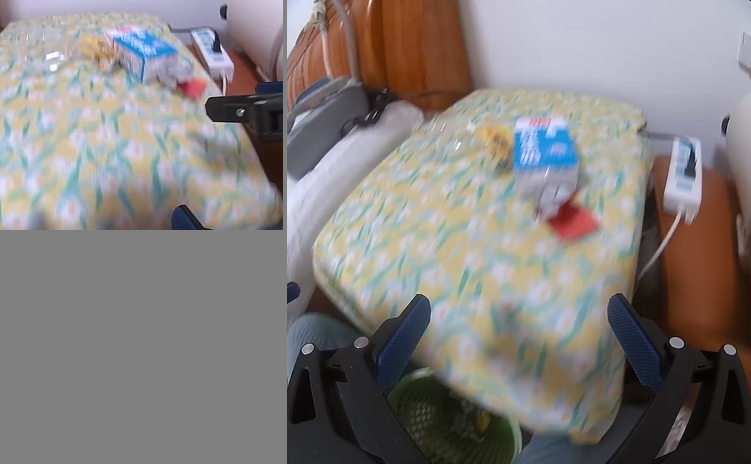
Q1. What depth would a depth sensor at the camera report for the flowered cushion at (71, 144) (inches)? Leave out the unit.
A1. 8.1

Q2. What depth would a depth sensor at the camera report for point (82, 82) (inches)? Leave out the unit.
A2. 11.4

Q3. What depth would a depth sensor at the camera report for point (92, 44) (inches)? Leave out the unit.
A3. 11.8

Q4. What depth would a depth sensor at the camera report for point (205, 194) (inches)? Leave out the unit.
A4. 7.5

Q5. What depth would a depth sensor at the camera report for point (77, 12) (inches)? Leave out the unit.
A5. 21.4

